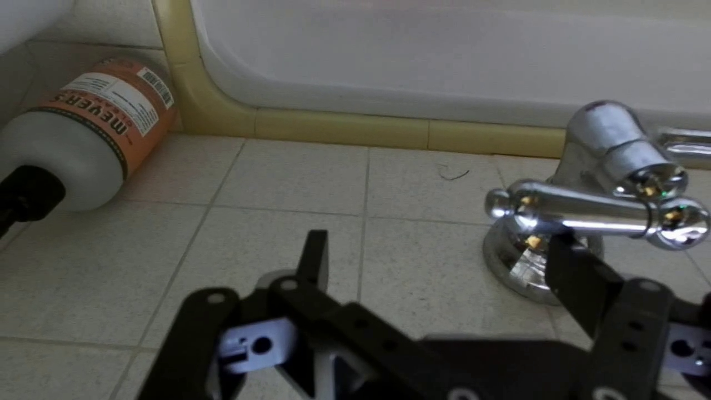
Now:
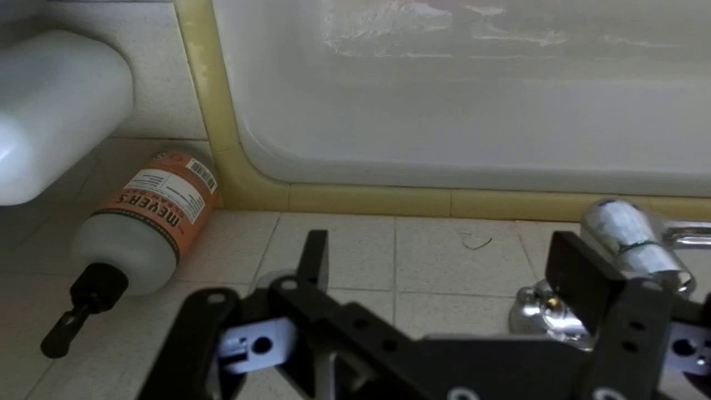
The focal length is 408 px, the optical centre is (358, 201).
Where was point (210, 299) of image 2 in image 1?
on the gripper
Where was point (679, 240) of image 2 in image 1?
[669, 148]
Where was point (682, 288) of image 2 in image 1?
[675, 178]
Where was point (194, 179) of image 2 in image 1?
[146, 89]
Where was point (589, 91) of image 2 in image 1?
[576, 28]
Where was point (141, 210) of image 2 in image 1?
[81, 112]
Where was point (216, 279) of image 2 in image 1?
[170, 200]
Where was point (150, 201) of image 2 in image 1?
[91, 103]
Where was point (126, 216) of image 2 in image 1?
[61, 115]
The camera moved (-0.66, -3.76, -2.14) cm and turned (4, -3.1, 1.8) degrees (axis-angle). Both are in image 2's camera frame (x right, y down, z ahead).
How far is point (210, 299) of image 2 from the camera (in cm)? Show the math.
Same point in image 1: it moves with the camera, so can't triangulate
Estimated depth ≈ 10.6 cm
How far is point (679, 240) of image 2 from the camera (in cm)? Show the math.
Same point in image 1: (669, 148)
Lens distortion: small
Corrected for the turn = (669, 148) rotated by (-4, 3.1, -1.8) degrees = (701, 165)
Disparity in y = 165 − 240 = -75 px
Pixels from centre = 165 − 201 = -36 px
Depth = (focal length × move down − pixels from centre × move ahead) / disparity = (408 × (-3.76) − (-36) × (-2.14)) / (-75) = (-1534.08 − 77.04) / (-75) = -1611.12 / (-75) = 21.5 cm
